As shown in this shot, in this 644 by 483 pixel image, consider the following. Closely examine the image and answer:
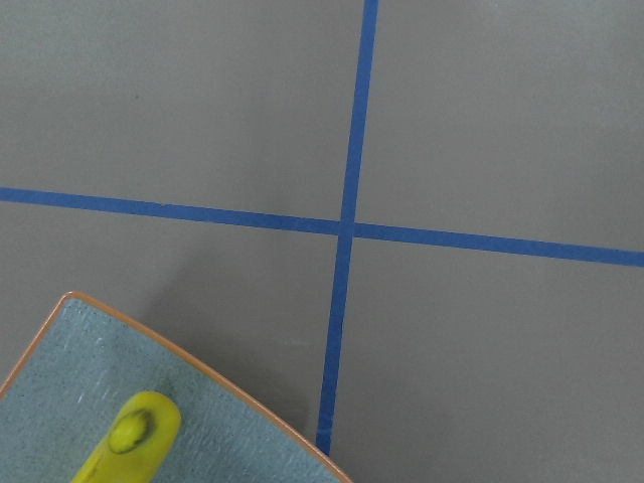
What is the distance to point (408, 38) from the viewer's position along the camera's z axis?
334 mm

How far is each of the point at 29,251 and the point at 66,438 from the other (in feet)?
0.467

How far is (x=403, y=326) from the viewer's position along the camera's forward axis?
12.52 inches

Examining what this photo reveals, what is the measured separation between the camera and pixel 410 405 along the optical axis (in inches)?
12.33

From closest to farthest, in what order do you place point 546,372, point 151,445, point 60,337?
point 151,445, point 60,337, point 546,372

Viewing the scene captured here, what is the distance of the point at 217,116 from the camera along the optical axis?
0.340 m

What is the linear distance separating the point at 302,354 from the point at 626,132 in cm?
26.8

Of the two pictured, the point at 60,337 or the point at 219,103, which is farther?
the point at 219,103

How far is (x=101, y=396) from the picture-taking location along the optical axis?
28.1 centimetres

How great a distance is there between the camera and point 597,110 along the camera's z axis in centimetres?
32.0

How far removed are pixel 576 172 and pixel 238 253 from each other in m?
0.238

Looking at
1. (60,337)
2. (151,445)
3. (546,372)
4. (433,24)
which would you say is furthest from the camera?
(433,24)

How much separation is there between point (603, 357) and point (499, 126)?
0.556ft

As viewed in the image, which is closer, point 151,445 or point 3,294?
point 151,445

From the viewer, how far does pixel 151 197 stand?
1.111 ft

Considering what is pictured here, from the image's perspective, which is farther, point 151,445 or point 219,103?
point 219,103

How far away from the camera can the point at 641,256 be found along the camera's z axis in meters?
0.310

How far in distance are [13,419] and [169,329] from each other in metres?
0.103

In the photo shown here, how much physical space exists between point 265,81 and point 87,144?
0.140 meters

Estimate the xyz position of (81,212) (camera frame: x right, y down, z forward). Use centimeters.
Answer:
(-17.6, -2.3, 34.2)

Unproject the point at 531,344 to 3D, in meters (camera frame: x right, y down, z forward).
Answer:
(0.140, 0.067, 0.311)

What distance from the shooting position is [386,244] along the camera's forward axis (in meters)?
0.323

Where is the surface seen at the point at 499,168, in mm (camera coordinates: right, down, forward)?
(122, -52, 322)
